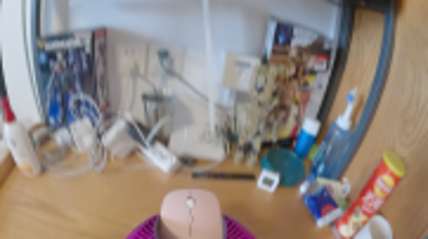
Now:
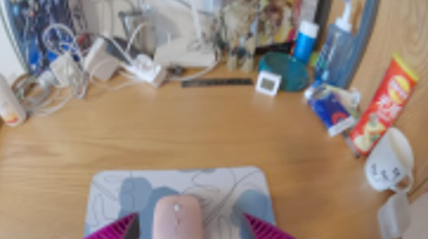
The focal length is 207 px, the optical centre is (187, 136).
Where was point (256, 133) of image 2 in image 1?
[253, 227]
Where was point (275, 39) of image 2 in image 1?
[279, 134]
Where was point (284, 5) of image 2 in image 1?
[292, 103]
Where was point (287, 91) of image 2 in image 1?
[284, 186]
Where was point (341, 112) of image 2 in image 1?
[331, 204]
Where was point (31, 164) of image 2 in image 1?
[45, 220]
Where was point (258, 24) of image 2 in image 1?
[266, 122]
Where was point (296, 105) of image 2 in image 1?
[291, 199]
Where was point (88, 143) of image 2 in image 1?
[103, 216]
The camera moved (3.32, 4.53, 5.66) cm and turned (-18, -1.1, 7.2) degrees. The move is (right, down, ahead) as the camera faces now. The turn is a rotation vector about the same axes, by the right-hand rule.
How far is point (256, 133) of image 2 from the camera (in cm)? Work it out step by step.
Same point in image 1: (253, 227)
Lens distortion: too large to triangulate
Depth ≈ 34.9 cm
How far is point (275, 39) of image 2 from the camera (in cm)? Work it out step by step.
Same point in image 1: (279, 134)
Lens distortion: too large to triangulate
Depth ≈ 46.2 cm
